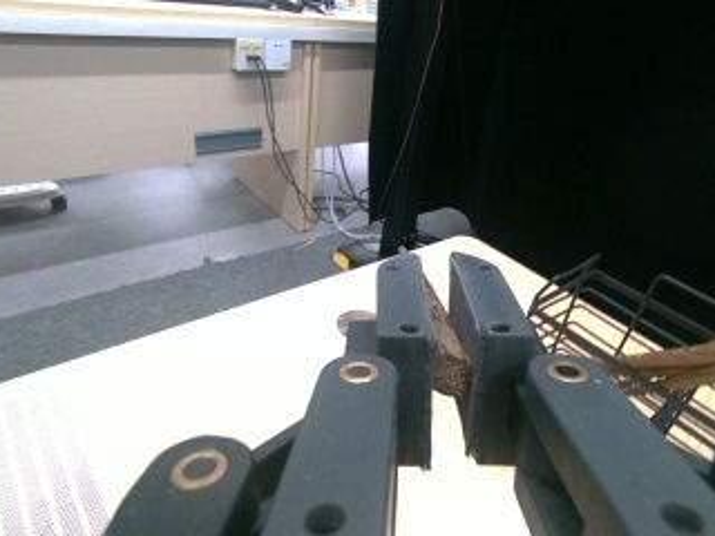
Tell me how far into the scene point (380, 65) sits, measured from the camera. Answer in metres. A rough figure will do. 1.4 meters
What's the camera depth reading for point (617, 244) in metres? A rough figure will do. 1.2 meters
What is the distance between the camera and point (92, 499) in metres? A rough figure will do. 0.3 meters
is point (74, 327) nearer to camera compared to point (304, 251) Yep
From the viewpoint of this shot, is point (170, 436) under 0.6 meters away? Yep
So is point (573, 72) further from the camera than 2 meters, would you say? Nope
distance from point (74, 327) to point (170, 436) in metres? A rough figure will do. 1.1 meters
